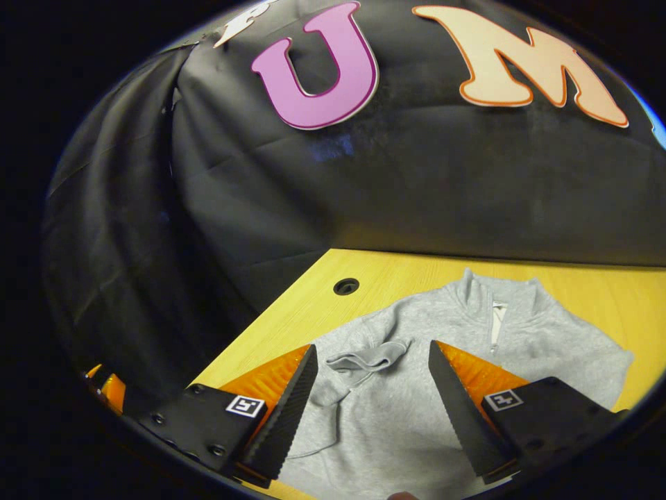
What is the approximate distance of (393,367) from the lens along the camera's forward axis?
0.247 meters

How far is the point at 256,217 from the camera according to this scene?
0.582 meters

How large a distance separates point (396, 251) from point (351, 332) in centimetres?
26.9

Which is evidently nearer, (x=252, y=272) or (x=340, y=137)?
(x=340, y=137)

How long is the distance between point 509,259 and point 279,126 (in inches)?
23.45

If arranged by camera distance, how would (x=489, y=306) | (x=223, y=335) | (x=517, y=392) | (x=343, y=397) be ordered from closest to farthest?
(x=517, y=392) → (x=343, y=397) → (x=489, y=306) → (x=223, y=335)

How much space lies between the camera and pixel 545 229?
265mm

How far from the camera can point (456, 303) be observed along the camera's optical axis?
0.963ft

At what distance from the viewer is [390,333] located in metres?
0.303

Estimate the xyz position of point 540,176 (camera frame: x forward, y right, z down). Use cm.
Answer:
(22.4, 32.8, -14.6)

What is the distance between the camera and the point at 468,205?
0.332m

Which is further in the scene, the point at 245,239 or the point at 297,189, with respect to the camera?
the point at 245,239

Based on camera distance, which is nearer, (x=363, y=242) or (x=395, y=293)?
(x=395, y=293)

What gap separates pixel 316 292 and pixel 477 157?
0.429 m

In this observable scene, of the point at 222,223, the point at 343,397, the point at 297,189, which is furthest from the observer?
the point at 222,223

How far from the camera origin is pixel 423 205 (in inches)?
15.21

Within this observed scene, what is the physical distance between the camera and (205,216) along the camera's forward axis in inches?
24.31

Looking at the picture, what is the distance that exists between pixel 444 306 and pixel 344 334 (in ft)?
0.534

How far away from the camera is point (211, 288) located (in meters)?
0.768

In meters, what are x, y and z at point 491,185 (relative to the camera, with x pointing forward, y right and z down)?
(0.285, 0.256, -0.127)

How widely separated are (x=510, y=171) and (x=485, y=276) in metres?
0.229

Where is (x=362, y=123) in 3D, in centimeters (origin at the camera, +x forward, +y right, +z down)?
(33.7, 4.1, -25.8)

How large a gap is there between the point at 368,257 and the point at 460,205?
26.1 centimetres
